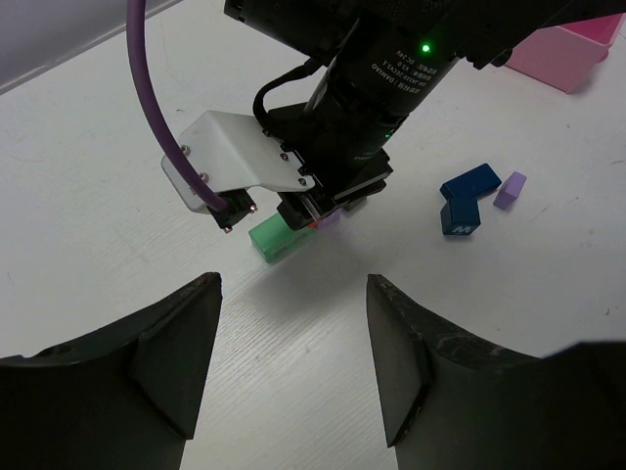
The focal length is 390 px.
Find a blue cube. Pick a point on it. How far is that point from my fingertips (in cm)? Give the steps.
Where the fingertips would meet: at (291, 282), depth ~ 14.9 cm
Blue cube: at (460, 212), depth ~ 38.9 cm
Forward = object depth - fingertip depth = 38.9 - 14.9 = 24.0 cm
Right of the fingertips ~ 16.3 cm
Down from the fingertips ~ -4.3 cm
Distance = sqrt(forward**2 + right**2 + down**2) = sqrt(24.0**2 + 16.3**2 + (-4.3)**2) = 29.3 cm
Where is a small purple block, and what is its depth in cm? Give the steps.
Pixel: (510, 191)
Edges: (499, 208), (520, 174)
Apparent span = sqrt((520 - 499)**2 + (208 - 174)**2) = 40 px
True span ~ 4.1 cm
Distance from the camera = focal length * true span / apparent span = 390 * 4.1 / 40 = 40.0 cm
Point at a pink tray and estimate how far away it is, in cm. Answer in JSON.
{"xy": [558, 56], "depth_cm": 45.1}
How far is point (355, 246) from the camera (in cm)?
40.8
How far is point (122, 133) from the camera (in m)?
0.47
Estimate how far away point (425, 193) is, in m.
0.43
